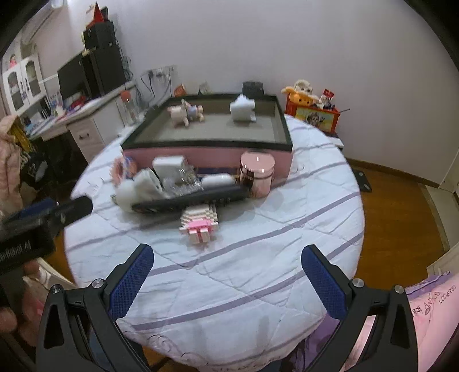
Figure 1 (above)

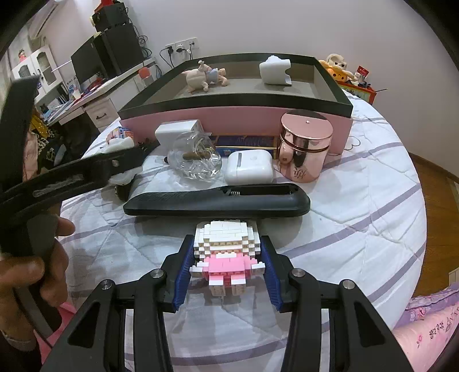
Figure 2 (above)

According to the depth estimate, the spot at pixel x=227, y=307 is 9.9 cm from the camera.
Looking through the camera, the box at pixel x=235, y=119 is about 16.4 cm away.
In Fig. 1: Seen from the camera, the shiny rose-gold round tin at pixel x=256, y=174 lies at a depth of 20.9 cm.
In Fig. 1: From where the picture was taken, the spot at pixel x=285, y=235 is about 19.6 cm away.
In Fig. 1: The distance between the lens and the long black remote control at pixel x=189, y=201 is 20.5 cm.
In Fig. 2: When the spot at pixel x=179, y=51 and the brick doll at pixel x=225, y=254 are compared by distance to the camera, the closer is the brick doll at pixel x=225, y=254.
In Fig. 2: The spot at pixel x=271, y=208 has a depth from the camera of 10.5 cm.
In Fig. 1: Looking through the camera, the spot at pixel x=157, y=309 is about 14.5 cm away.
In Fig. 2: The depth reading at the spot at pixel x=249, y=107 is 14.9 cm.
